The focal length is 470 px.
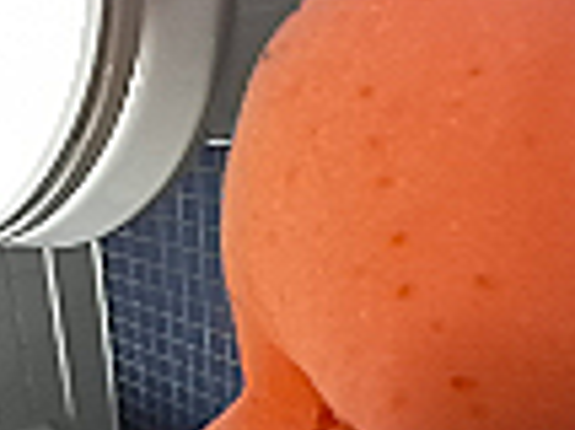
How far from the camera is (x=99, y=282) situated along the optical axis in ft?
3.56

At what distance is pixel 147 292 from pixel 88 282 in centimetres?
16.8

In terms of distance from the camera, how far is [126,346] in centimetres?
108.6

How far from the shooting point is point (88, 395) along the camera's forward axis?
1.09 m

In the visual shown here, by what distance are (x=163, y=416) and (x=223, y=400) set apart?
20.7 centimetres

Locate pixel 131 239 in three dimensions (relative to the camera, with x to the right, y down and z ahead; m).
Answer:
(-0.323, 0.052, 1.008)

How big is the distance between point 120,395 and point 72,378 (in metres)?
0.12

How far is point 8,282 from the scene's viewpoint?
978 millimetres

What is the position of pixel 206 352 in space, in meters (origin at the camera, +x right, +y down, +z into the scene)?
(-0.157, 0.271, 0.930)

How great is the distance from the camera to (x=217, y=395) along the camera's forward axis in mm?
935

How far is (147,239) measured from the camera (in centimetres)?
97.9

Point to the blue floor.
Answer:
(174,314)

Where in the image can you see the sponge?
(507,223)

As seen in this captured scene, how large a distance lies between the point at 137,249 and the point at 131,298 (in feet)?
0.38

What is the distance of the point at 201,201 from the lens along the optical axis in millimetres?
870

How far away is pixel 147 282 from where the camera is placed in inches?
39.44
